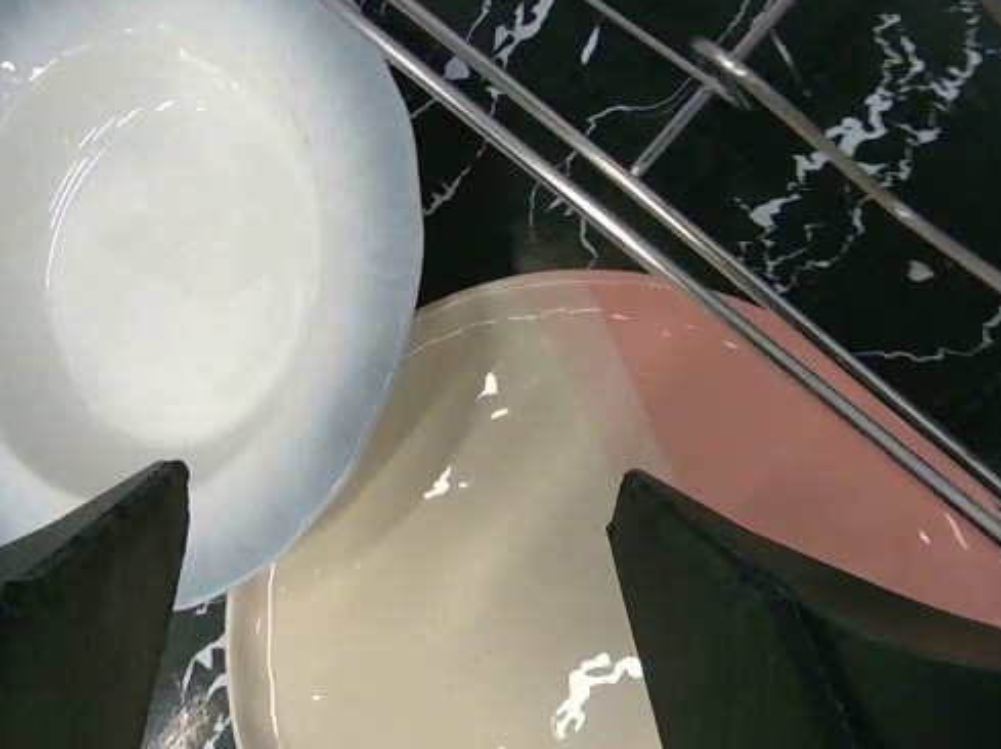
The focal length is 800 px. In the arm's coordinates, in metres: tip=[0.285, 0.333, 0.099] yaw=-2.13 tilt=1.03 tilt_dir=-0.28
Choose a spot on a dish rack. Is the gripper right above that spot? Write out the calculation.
Dish rack: pixel (717, 70)
Where the gripper would land: (513, 477)
Offset right in the picture ≈ 0.057 m
Offset up in the picture ≈ 0.105 m
Picture right, in the arm's axes = (cos(yaw), sin(yaw)) = (cos(-2.13), sin(-2.13)) = (-0.531, -0.848)
Picture up, in the arm's axes = (-sin(yaw), cos(yaw)) = (0.848, -0.531)
Move = offset right × picture right + offset up × picture up = 0.057 × (-0.531, -0.848) + 0.105 × (0.848, -0.531) = (0.059, -0.104) m
Goal = tip + move = (0.285, 0.333) + (0.059, -0.104) = (0.344, 0.229) m
Length of the move = √(0.059² + (-0.104)²) = 0.120 m
Lined up (within 0.02 m)? 0.120 ≥ 0.02, so no
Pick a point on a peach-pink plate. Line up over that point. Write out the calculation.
Peach-pink plate: pixel (441, 694)
Where the gripper would land: (513, 477)
Offset right in the picture ≈ -0.023 m
Offset up in the picture ≈ -0.061 m
Picture right, in the arm's axes = (cos(yaw), sin(yaw)) = (cos(-2.13), sin(-2.13)) = (-0.531, -0.848)
Picture up, in the arm's axes = (-sin(yaw), cos(yaw)) = (0.848, -0.531)
Move = offset right × picture right + offset up × picture up = -0.023 × (-0.531, -0.848) + (-0.061) × (0.848, -0.531) = (-0.040, 0.052) m
Goal = tip + move = (0.285, 0.333) + (-0.040, 0.052) = (0.245, 0.385) m
Length of the move = √((-0.040)² + 0.052²) = 0.066 m
Already lined up (within 0.02 m)? 0.066 ≥ 0.02, so no
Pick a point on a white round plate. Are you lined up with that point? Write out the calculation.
White round plate: pixel (150, 224)
Where the gripper would land: (513, 477)
Offset right in the picture ≈ -0.125 m
Offset up in the picture ≈ 0.086 m
Picture right, in the arm's axes = (cos(yaw), sin(yaw)) = (cos(-2.13), sin(-2.13)) = (-0.531, -0.848)
Picture up, in the arm's axes = (-sin(yaw), cos(yaw)) = (0.848, -0.531)
Move = offset right × picture right + offset up × picture up = -0.125 × (-0.531, -0.848) + 0.086 × (0.848, -0.531) = (0.139, 0.060) m
Goal = tip + move = (0.285, 0.333) + (0.139, 0.060) = (0.424, 0.393) m
Length of the move = √(0.139² + 0.060²) = 0.151 m
Lined up (within 0.02 m)? 0.151 ≥ 0.02, so no
